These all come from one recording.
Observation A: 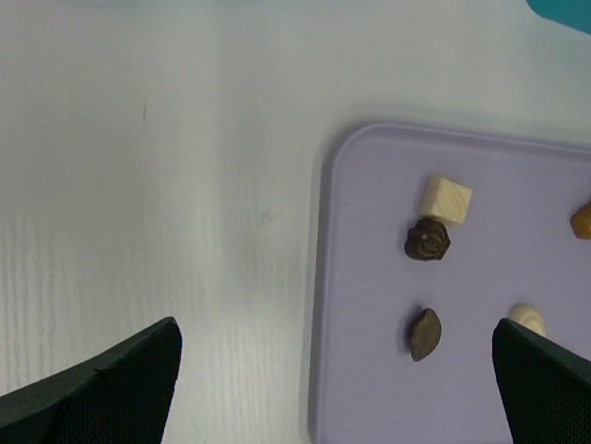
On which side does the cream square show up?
right
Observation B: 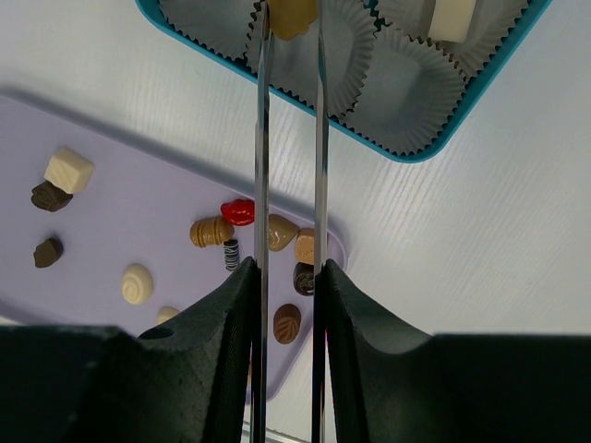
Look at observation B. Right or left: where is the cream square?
left
